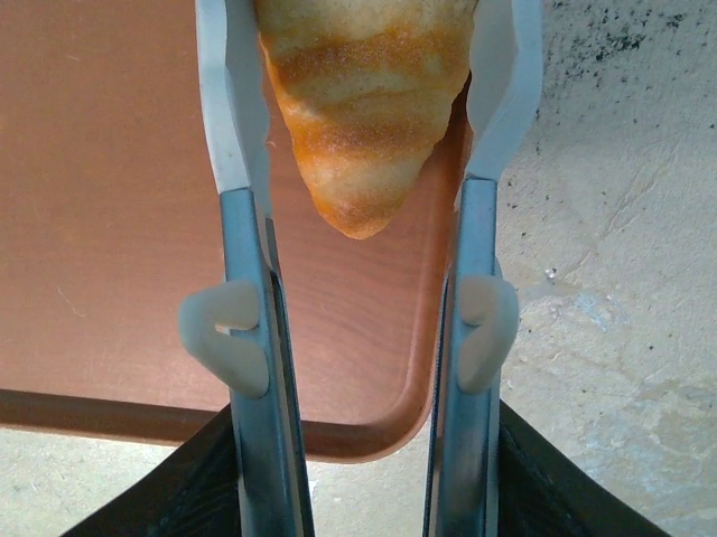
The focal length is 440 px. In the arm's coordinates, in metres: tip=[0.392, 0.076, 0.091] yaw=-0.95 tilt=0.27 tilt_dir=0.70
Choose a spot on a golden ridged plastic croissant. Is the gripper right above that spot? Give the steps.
Golden ridged plastic croissant: pixel (364, 134)
Where the gripper would land: (370, 307)
Error right in the picture ≈ 0.000 m
Error up in the picture ≈ 0.062 m
Picture right, in the arm's axes = (cos(yaw), sin(yaw)) = (cos(-0.95), sin(-0.95)) = (0.582, -0.813)
Picture up, in the arm's axes = (-sin(yaw), cos(yaw)) = (0.813, 0.582)
Move = error right × picture right + error up × picture up = 0.000 × (0.582, -0.813) + 0.062 × (0.813, 0.582) = (0.050, 0.036) m
Target = tip + move = (0.392, 0.076) + (0.050, 0.036) = (0.442, 0.112) m
Length of the move = √(0.050² + 0.036²) = 0.062 m
Lined up (within 0.02 m)? 0.062 ≥ 0.02, so no
